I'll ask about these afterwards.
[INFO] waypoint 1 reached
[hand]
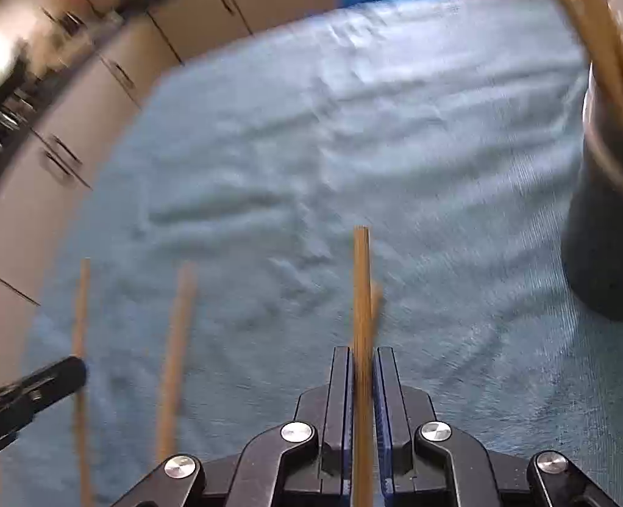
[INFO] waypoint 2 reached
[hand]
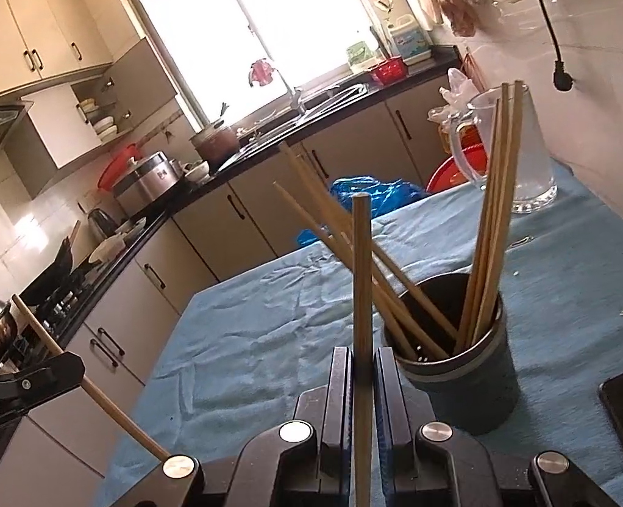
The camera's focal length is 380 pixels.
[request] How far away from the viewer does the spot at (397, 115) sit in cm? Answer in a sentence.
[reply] It's roughly 133.8 centimeters from the lens.
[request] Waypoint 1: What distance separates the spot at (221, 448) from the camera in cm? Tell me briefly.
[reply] 17.4 centimeters.
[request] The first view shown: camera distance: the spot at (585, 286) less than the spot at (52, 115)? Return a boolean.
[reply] True
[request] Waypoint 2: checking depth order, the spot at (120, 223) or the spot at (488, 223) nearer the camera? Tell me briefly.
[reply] Closer: the spot at (488, 223)
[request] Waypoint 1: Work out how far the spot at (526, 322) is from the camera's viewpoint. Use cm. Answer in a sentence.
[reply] The spot at (526, 322) sits about 15.1 centimeters away.
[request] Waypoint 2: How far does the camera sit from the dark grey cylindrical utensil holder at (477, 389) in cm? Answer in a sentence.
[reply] The dark grey cylindrical utensil holder at (477, 389) sits about 20.4 centimeters away.
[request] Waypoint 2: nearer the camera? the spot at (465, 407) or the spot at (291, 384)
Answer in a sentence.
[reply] The spot at (465, 407) is in front.
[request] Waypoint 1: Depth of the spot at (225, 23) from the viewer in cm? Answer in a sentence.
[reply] The spot at (225, 23) sits about 123.7 centimeters away.
